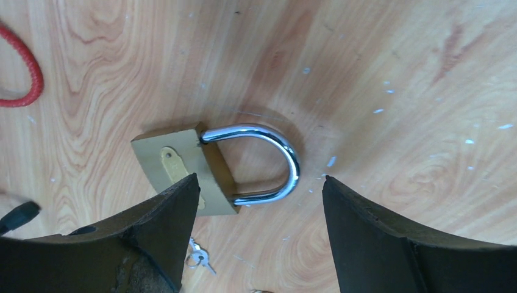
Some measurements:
Pushing the padlock from its right side in the image, would it travel toward the edge or the middle of the photo? -> the edge
For a person standing where the camera is and facing the same way, which hand, right or left, is nearer to the padlock? -> left
